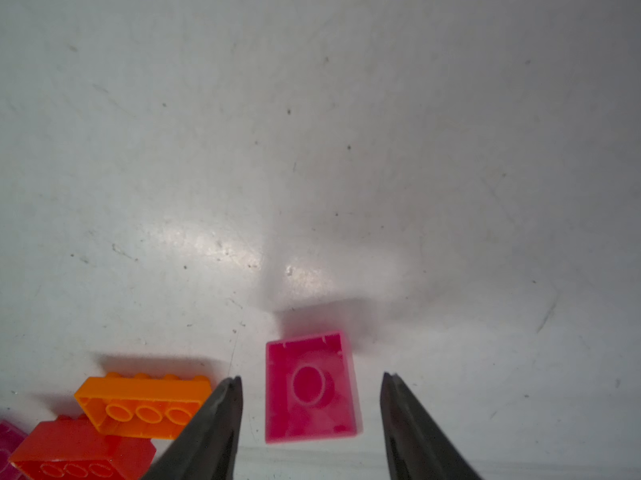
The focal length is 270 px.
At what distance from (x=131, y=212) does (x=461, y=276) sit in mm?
123

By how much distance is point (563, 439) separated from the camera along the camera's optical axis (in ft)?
0.46

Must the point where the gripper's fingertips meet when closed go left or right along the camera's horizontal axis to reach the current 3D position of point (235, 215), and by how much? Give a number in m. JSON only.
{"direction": "left", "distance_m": 0.027}

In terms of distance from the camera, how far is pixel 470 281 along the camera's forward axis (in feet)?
0.34

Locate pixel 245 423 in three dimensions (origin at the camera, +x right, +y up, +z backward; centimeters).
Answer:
(-4.2, -9.6, -15.0)

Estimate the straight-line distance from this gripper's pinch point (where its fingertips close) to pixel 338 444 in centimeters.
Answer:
8.3

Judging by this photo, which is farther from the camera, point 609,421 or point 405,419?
point 609,421

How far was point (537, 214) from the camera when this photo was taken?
0.298 feet

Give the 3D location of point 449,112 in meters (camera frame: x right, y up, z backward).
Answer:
(0.037, 0.034, -0.078)

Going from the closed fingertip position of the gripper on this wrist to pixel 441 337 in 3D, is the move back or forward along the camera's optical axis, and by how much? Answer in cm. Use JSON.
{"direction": "forward", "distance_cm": 2.0}

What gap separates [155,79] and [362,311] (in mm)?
102

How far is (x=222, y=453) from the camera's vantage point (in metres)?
0.08

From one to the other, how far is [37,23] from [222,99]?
2.09 inches

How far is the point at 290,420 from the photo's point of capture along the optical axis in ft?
0.33

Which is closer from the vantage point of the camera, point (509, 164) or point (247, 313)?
point (509, 164)

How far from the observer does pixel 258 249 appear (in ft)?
0.33

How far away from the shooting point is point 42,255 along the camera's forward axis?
0.345 ft

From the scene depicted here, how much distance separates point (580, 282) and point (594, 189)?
3.3 cm

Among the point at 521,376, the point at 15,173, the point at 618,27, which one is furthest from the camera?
the point at 521,376

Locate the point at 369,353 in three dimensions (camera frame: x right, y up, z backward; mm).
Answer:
(22, -47, -121)

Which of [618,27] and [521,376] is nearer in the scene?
[618,27]

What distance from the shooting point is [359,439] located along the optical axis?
15.0 cm

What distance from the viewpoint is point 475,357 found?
119 mm

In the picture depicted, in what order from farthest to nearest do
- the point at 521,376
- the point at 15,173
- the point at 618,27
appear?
the point at 521,376
the point at 15,173
the point at 618,27

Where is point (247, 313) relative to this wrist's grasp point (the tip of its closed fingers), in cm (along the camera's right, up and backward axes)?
(-2.8, 2.1, -1.9)

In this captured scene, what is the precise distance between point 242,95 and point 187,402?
132 mm

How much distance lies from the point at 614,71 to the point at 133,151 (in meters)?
0.14
